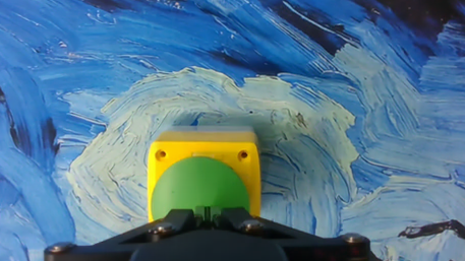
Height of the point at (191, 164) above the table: 8.3 centimetres
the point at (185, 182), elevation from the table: 8.5 centimetres
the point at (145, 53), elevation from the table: 0.0 centimetres
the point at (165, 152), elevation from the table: 6.3 centimetres
